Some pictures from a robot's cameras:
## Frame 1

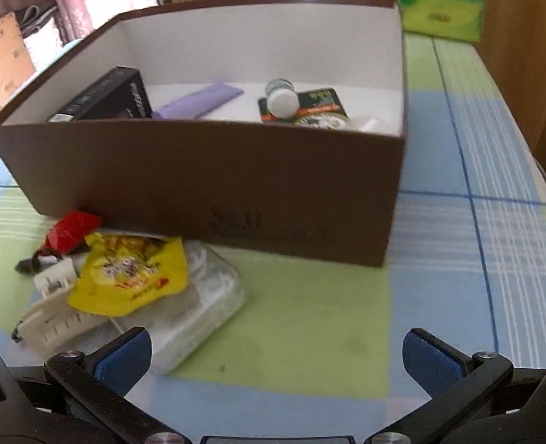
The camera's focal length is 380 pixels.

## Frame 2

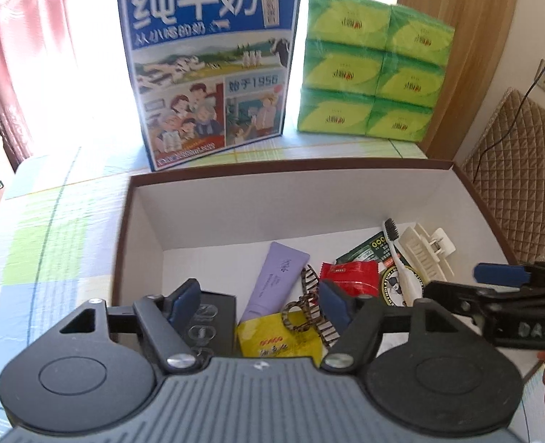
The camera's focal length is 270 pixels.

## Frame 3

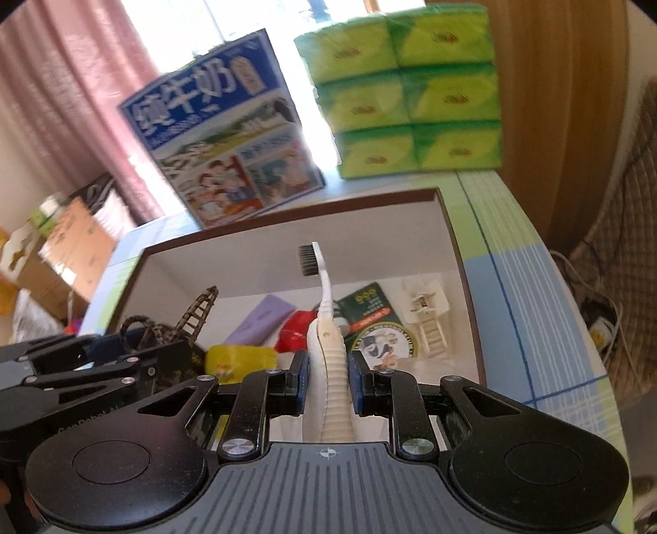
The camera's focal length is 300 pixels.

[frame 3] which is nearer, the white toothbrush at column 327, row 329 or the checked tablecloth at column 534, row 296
the white toothbrush
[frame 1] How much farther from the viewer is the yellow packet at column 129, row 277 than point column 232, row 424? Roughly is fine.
approximately 4 cm
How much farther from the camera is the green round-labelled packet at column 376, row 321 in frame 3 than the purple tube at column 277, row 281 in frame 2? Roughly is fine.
5 cm
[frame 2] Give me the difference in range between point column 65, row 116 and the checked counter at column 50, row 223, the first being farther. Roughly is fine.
approximately 68 cm
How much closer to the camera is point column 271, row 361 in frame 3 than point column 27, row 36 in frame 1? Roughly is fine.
88 cm
